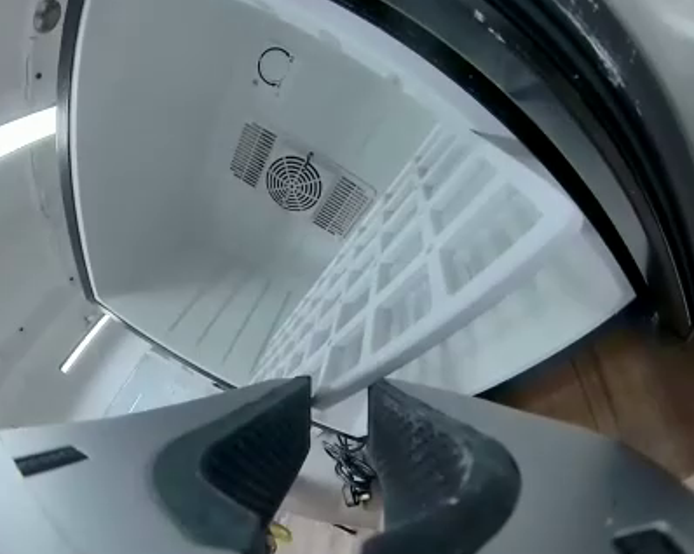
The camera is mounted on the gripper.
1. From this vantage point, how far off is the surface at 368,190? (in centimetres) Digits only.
33.5
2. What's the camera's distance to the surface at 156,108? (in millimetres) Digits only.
187
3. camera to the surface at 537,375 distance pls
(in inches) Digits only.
9.5
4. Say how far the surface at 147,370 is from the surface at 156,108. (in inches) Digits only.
190.0
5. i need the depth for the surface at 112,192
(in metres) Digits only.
0.198
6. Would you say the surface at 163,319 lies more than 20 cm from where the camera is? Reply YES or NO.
YES
